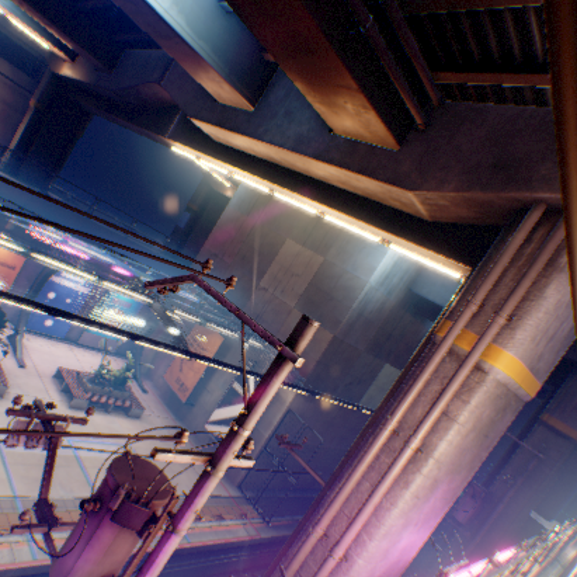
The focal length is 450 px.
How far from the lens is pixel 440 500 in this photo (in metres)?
9.41

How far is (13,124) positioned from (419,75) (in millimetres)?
38977

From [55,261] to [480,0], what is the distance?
12.0 metres

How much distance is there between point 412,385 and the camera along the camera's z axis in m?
8.50

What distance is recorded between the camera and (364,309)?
22.3 m

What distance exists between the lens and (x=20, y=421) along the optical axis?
681 cm

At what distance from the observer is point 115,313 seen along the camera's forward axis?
1057 inches

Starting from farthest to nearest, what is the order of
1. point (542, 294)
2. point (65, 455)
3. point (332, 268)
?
point (332, 268), point (65, 455), point (542, 294)

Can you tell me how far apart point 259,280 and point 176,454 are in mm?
21271

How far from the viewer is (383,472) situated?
8.26 m

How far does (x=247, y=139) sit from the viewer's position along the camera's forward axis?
44.9 ft

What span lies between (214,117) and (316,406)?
49.5ft

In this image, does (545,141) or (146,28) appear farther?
(146,28)

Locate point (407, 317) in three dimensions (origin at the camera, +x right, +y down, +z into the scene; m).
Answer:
(6.61, 1.75, 25.61)

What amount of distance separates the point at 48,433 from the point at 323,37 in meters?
7.32

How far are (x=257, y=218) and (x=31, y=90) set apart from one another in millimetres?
24826

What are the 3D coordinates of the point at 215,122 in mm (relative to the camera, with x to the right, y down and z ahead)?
(-2396, -5275, 14722)

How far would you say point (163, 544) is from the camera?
4696 mm

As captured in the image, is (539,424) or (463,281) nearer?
(463,281)

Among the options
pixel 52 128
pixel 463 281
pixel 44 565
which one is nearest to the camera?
pixel 463 281

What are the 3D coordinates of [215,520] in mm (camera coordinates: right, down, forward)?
(-3101, 9802, 18153)

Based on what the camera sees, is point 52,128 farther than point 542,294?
Yes

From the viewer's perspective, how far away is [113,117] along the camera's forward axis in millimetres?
23478
